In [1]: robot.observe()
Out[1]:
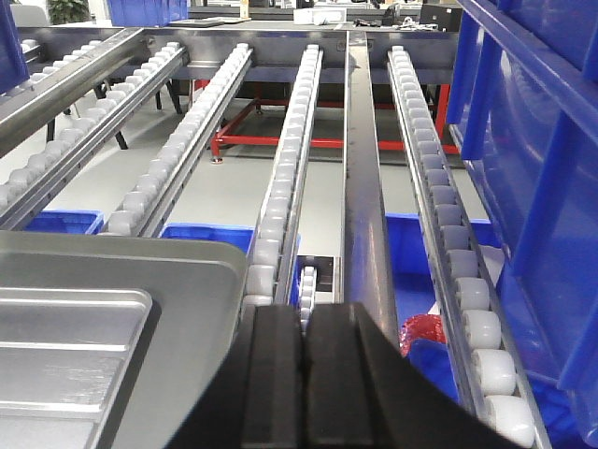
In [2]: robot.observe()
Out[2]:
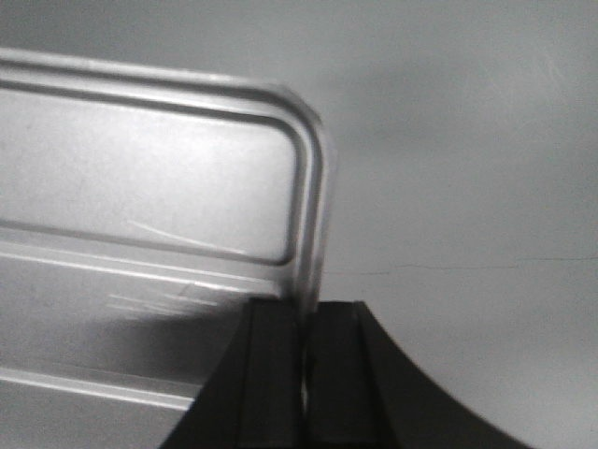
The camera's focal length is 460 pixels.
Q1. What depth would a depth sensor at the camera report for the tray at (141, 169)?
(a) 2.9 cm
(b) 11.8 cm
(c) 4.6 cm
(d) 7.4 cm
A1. b

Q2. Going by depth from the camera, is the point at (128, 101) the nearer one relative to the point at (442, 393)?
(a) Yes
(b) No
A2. b

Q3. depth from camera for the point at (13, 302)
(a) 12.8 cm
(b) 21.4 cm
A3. a

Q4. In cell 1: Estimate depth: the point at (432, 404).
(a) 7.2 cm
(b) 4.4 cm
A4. a

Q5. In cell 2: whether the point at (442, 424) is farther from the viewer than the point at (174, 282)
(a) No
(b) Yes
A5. a

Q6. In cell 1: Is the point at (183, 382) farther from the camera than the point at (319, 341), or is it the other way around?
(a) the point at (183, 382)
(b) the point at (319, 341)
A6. a

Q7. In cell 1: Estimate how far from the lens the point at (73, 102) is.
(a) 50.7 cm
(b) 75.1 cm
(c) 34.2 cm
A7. b

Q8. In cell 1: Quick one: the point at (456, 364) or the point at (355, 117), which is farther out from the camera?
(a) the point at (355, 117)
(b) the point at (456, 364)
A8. a

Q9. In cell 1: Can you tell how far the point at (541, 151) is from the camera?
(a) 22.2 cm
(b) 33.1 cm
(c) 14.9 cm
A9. b

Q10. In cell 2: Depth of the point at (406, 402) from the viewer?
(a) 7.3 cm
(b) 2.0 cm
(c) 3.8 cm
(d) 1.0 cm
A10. a

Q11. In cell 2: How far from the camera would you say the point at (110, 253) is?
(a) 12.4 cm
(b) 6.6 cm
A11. a

